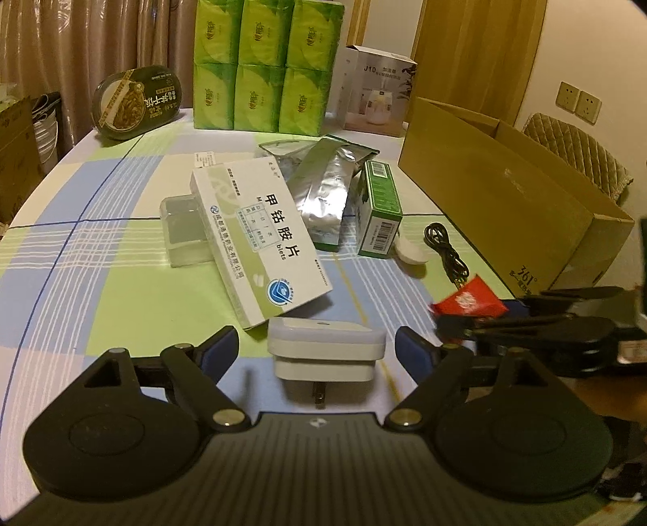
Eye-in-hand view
Input: How far apart, point to point, are pixel column 175, row 161 and pixel column 241, row 37?
Options: 0.354 metres | 0.240 metres | 0.521 metres | 0.163 metres
Output: 0.240 metres
Input: Which is farther away in this picture, pixel column 265, row 503 or pixel column 130, row 95?
Options: pixel column 130, row 95 | pixel column 265, row 503
Output: pixel column 130, row 95
Input: Judging from the image, how far is pixel column 523, row 268 from pixel column 164, row 41?
Options: 5.798 metres | 2.945 metres | 0.760 metres | 1.496 metres
Output: 1.496 metres
Input: Given 0.9 metres, is pixel column 241, row 37 nearer the camera than that?
Options: Yes | No
Output: Yes
